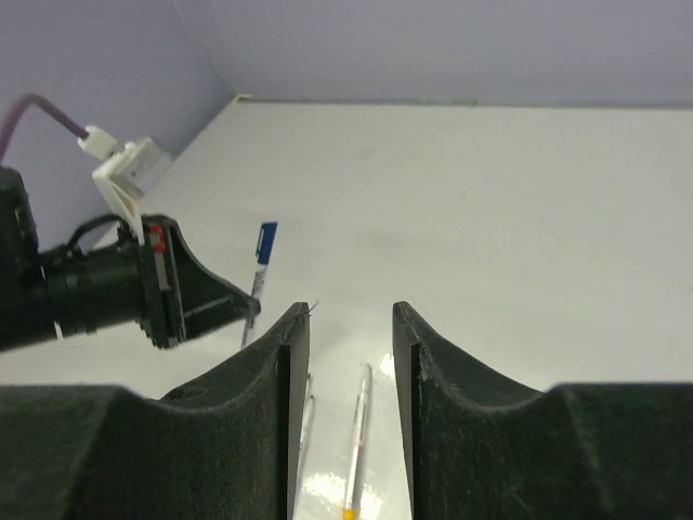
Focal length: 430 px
Report fingertip-to-blue cap at <267, 230> range.
A. 251 mm B. 439 mm
B
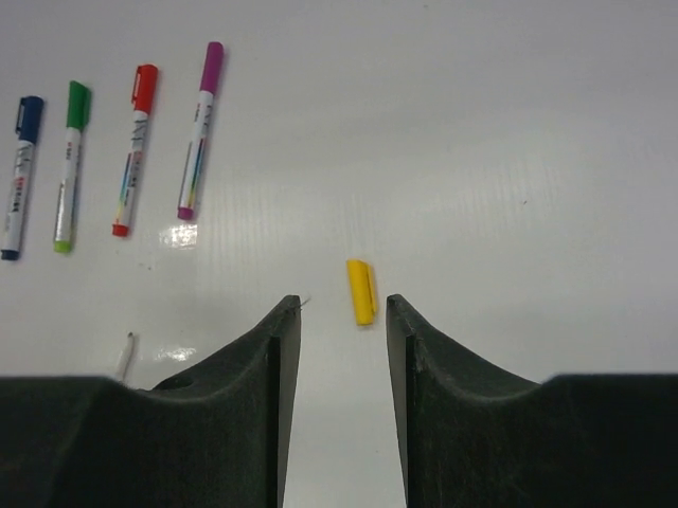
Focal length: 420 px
Report fingertip-to-yellow cap at <361, 277> range.
A. 113 mm B. 194 mm C. 38 mm D. 66 mm
A
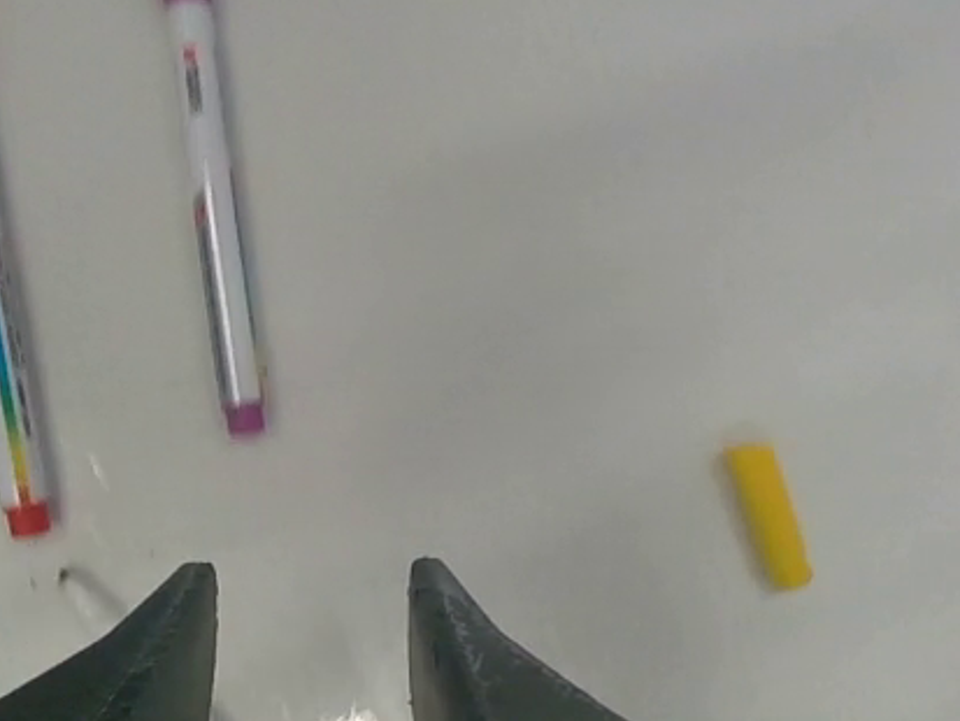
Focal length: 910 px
Report fingertip-to-yellow cap at <751, 463> range.
A. 142 mm B. 378 mm C. 87 mm D. 232 mm
A
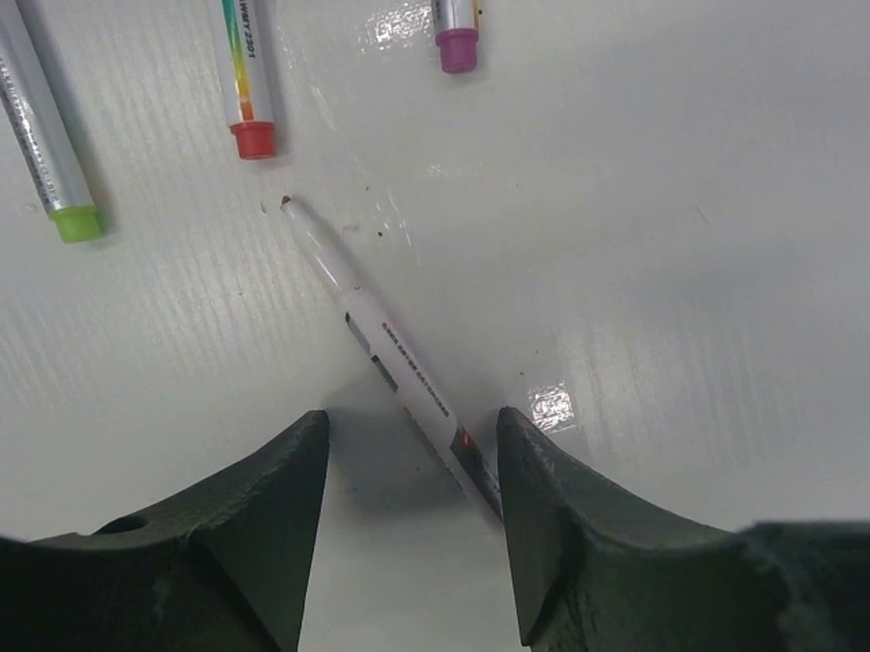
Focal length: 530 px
Report fingertip-to-green-ended pen at <25, 94> range.
A. 124 mm B. 58 mm C. 12 mm D. 27 mm
A
